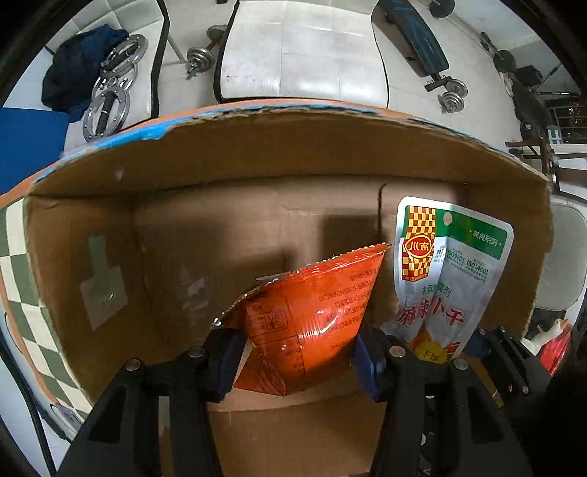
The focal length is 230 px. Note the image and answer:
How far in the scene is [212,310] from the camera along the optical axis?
169 millimetres

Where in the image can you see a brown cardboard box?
[110, 206]

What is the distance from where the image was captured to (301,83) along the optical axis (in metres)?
0.428

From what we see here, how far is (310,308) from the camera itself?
8.1 cm

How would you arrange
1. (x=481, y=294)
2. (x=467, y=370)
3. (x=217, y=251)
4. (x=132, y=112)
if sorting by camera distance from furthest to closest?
(x=132, y=112) → (x=217, y=251) → (x=481, y=294) → (x=467, y=370)

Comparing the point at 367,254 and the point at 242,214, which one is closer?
the point at 367,254

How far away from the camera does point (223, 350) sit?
7.8cm

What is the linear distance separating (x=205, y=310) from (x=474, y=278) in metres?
0.198

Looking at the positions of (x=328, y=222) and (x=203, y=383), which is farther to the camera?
(x=328, y=222)

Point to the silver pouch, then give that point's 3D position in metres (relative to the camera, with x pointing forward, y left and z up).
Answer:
(448,272), at (0.131, -0.107, -0.014)

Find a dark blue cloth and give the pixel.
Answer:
(81, 62)

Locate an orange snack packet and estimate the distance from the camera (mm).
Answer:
[312,316], 82 mm

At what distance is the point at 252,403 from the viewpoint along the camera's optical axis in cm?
17.8

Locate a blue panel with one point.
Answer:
[29,147]

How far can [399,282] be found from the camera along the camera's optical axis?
0.136 meters

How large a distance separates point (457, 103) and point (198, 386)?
156.1 cm

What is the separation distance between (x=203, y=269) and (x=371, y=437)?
0.673 feet

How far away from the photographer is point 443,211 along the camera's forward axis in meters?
0.126

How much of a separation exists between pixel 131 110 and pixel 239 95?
10.41 inches

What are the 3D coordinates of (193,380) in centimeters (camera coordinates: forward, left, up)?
(6.0, 3.3, -4.2)

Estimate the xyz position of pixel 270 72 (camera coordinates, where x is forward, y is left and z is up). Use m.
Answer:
(0.419, 0.057, 0.435)

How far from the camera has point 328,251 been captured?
17.1 cm
